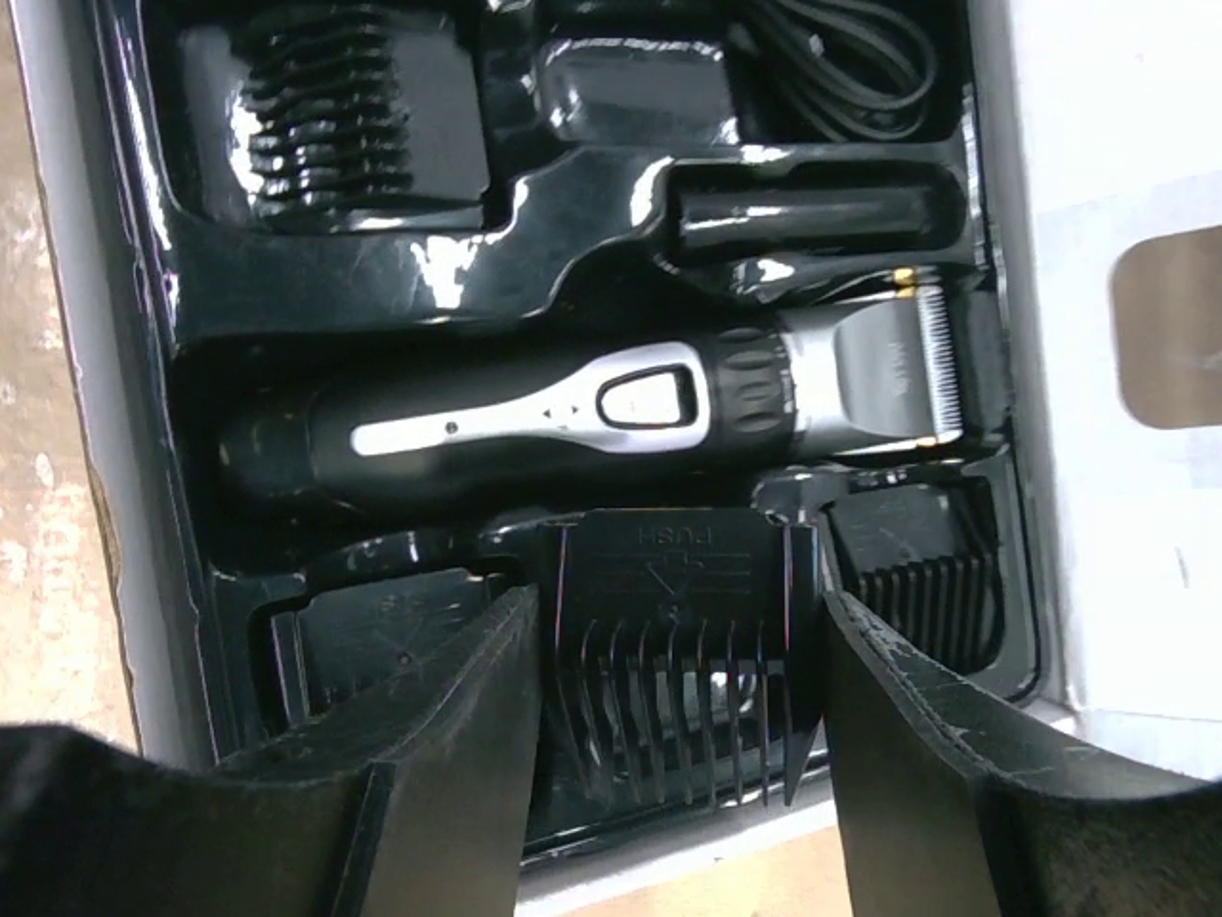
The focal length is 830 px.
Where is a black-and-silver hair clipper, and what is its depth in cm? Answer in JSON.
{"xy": [825, 381], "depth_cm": 20.2}
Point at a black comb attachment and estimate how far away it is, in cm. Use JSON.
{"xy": [684, 673], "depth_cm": 13.8}
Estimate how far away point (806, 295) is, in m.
0.203
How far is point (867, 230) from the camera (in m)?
0.204
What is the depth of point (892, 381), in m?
0.216
